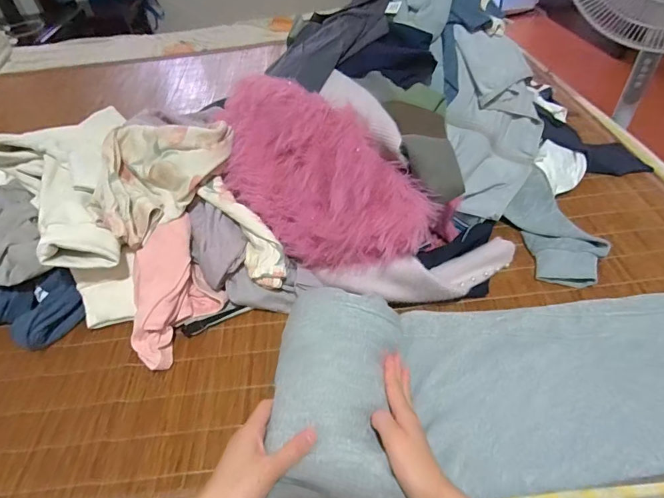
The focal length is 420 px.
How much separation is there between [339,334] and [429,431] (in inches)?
5.95

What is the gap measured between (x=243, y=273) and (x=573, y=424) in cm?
45.8

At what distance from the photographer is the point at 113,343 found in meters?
0.627

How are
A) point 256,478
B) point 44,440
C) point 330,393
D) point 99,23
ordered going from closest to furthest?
point 256,478 → point 330,393 → point 44,440 → point 99,23

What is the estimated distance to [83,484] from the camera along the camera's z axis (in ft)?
1.581

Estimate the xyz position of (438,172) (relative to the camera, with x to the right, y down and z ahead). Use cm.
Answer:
(14.9, -10.8, 58.6)

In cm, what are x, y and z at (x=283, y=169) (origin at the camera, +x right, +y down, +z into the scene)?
(-7.1, -11.5, 59.9)

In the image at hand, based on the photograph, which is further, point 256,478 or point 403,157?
point 403,157

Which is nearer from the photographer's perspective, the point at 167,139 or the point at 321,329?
the point at 321,329

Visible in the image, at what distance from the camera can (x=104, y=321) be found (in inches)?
24.74

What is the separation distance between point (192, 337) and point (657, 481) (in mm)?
576

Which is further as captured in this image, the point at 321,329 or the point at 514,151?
the point at 514,151

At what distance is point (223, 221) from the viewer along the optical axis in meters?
0.626

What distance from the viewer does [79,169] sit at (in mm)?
657

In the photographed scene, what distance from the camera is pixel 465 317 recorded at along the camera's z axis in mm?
568

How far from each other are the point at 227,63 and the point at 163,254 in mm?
1002

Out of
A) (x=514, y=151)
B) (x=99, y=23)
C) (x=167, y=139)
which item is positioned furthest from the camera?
(x=99, y=23)

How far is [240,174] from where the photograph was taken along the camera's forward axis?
0.623m

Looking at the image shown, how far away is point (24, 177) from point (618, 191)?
1.006 metres

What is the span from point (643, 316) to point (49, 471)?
0.768 m

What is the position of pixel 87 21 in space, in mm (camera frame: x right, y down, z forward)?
(-1188, -1108, 1975)

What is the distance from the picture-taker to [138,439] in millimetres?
518

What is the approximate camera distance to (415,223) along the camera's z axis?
55.9 centimetres
